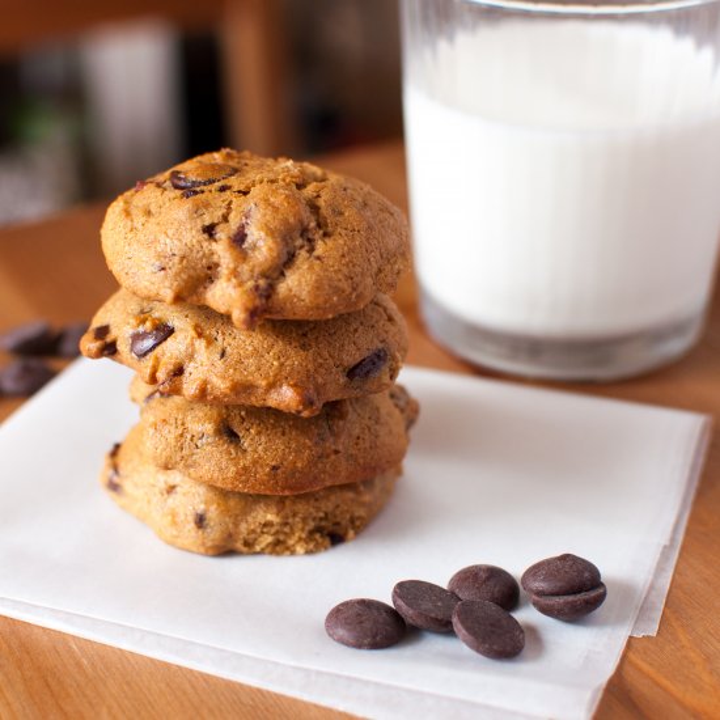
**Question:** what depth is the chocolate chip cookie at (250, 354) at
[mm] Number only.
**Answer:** 315

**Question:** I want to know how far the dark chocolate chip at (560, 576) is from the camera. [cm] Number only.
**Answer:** 31.8

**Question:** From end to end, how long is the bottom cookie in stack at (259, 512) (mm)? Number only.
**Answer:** 59

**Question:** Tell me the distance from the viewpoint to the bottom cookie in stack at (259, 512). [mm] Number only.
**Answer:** 335

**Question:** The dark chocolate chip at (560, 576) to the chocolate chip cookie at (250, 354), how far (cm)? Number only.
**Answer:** 7.2

